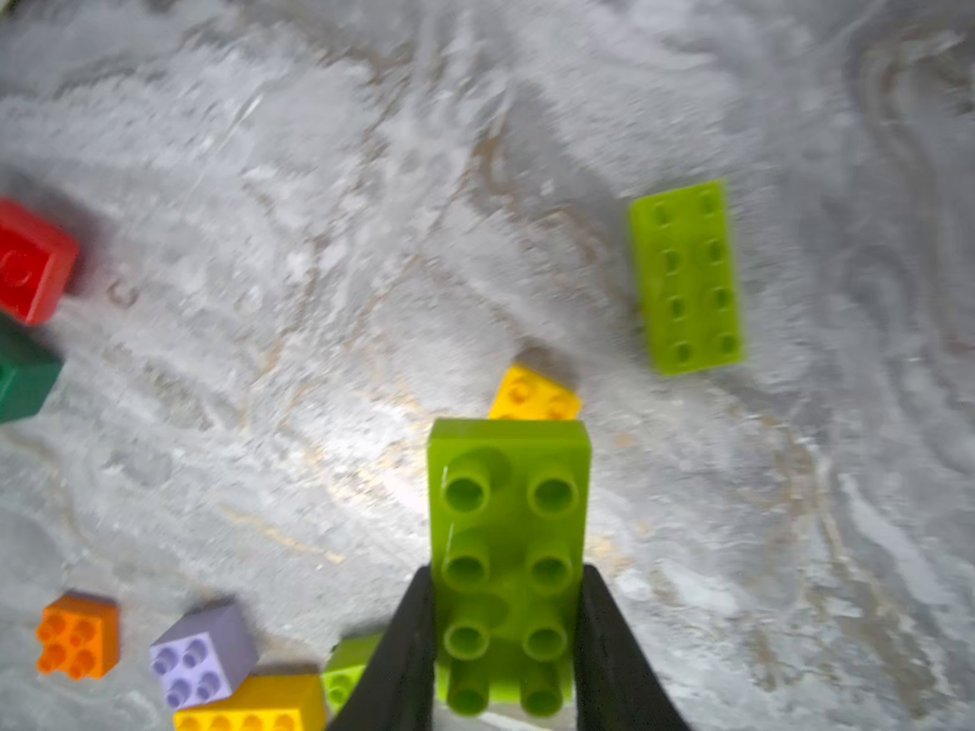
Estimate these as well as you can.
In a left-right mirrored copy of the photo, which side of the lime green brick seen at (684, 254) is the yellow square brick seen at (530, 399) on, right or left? right
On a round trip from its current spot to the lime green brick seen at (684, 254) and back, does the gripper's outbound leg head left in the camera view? no
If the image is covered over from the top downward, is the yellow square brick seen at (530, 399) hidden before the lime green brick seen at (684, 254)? no
